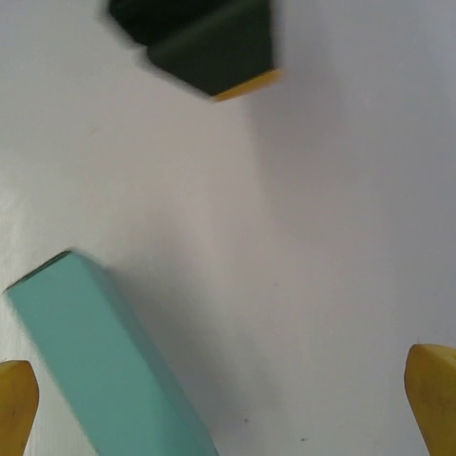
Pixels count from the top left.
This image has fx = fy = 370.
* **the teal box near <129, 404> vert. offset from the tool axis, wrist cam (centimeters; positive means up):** -8.2
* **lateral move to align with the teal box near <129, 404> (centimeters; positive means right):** -4.0
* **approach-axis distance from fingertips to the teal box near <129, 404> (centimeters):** 5.5
